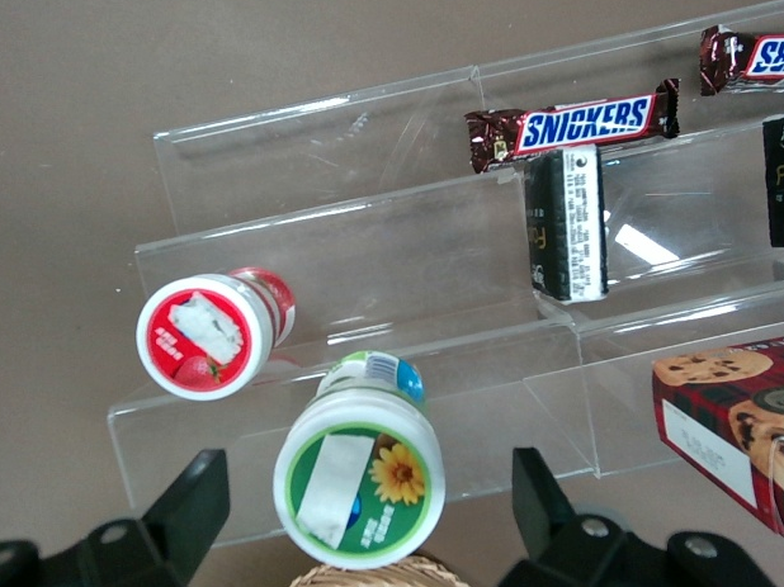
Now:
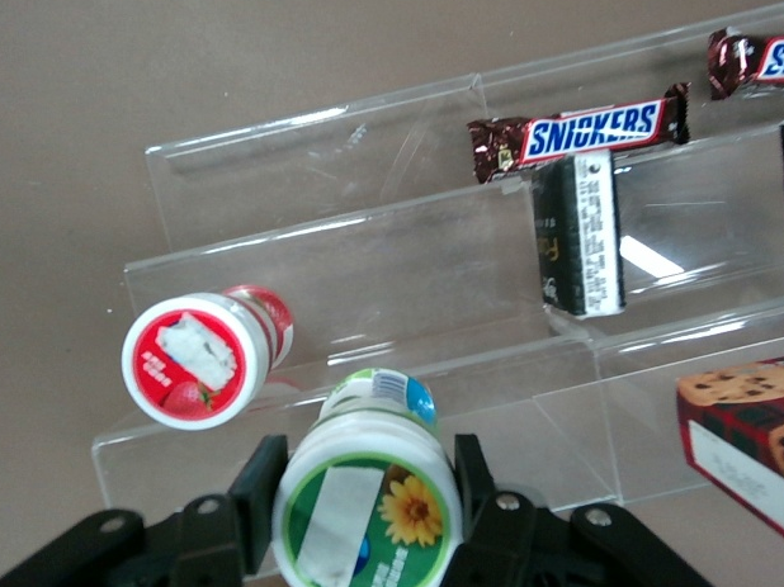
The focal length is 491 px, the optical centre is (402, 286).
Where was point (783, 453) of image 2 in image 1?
[739, 427]
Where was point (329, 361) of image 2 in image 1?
[328, 341]
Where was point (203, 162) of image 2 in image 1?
[209, 148]
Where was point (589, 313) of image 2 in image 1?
[573, 299]
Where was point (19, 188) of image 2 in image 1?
[31, 170]
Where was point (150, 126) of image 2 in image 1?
[157, 111]
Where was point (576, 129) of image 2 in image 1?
[569, 122]
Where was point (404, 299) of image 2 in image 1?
[401, 283]
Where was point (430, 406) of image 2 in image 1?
[419, 385]
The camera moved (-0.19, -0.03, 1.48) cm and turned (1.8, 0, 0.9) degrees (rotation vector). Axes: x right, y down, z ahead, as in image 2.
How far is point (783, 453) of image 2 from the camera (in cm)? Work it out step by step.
Same point in image 1: (739, 427)
Lens distortion: small
With the camera's turn undone = (739, 427) rotated by (-1.8, 0, -0.9) degrees = (744, 438)
Parallax in x = 744 - 783 = -39 px
Pixels from centre = 744 - 402 = 342 px
Depth = (focal length · move right - pixels from centre · move ahead) / parallax = (491 · (-0.19) - 342 · 1.48) / (-39) = (-93.29 - 506.16) / (-39) = -599.45 / (-39) = 15.4 cm
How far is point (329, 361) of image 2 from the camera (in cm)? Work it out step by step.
Same point in image 1: (328, 341)
Lens distortion: small
With the camera's turn undone = (328, 341) rotated by (-1.8, 0, -0.9) degrees = (329, 358)
Parallax in y = 358 - 361 = -3 px, too small to triangulate
Depth ≈ 36.5 cm
